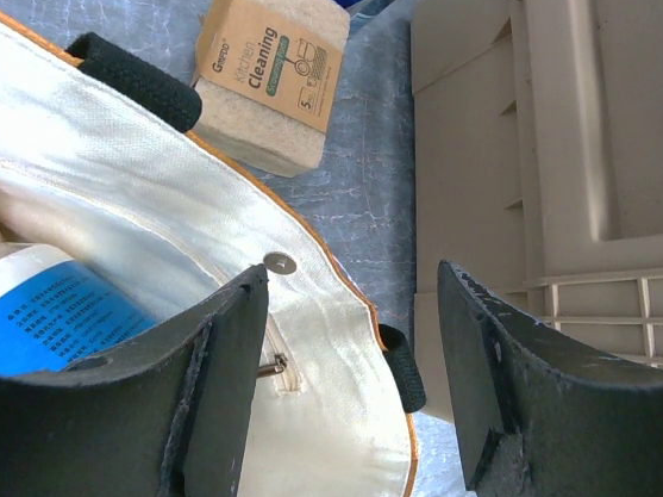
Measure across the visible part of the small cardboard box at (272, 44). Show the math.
Real size ~ 10.5 cm
Edge pixels: (208, 16), (338, 73)
Size in the image = sqrt((338 - 208)**2 + (73 - 16)**2) = 142 px
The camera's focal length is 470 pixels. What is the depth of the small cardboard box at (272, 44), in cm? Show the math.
Depth = focal length * real size / size in the image = 470 * 10.5 / 142 = 34.8 cm
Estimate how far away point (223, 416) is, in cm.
9.9
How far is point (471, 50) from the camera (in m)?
0.400
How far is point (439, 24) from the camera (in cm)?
44.7
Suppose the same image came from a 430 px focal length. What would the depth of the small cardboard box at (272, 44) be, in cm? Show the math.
Depth = focal length * real size / size in the image = 430 * 10.5 / 142 = 31.8 cm
